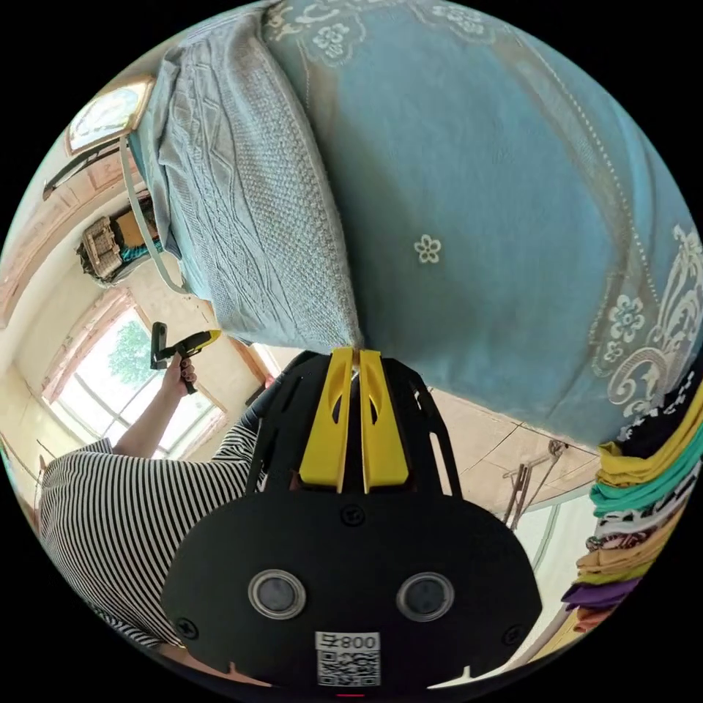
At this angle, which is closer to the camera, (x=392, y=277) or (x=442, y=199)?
(x=442, y=199)

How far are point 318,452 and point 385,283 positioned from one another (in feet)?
0.472

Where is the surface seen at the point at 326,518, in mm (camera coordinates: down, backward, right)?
(41, -44, -7)

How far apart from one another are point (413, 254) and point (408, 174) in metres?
0.056

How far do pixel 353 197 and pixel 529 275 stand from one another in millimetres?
133

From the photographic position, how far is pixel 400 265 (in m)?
0.147

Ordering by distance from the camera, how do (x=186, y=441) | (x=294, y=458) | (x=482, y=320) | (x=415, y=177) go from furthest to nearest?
(x=186, y=441)
(x=482, y=320)
(x=415, y=177)
(x=294, y=458)

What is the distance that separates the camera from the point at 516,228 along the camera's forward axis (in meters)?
0.079

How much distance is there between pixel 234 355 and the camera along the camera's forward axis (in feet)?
10.010

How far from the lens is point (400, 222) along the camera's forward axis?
4.85 inches

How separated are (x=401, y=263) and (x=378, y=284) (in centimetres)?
3.2

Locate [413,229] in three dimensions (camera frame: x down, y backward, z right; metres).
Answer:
(-0.087, -0.121, 0.040)

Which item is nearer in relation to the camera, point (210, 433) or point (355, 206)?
point (355, 206)

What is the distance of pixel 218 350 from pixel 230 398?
88.2cm

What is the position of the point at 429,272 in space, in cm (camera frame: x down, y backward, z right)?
(-6.1, -13.6, 5.4)

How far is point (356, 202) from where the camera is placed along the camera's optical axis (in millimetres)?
131

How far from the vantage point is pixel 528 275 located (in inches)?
3.59

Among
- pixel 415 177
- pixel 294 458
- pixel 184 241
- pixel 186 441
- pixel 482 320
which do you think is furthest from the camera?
pixel 186 441

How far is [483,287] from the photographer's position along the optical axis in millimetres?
117

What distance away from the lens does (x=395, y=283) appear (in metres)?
0.161

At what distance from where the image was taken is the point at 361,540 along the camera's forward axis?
39mm

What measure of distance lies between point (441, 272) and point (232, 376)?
365.5 centimetres
